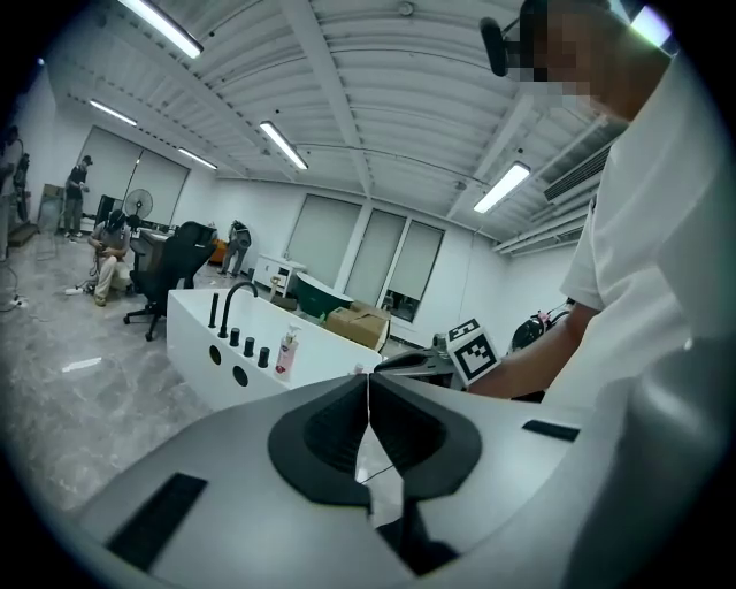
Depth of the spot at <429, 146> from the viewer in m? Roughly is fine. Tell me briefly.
The scene depth at the spot at <429, 146> is 1.7m.
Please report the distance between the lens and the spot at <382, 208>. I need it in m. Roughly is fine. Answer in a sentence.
The range from the camera to the spot at <382, 208> is 3.5m.
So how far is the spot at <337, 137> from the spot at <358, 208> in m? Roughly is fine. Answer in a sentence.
The distance separating the spot at <337, 137> and the spot at <358, 208> is roughly 1.6m.
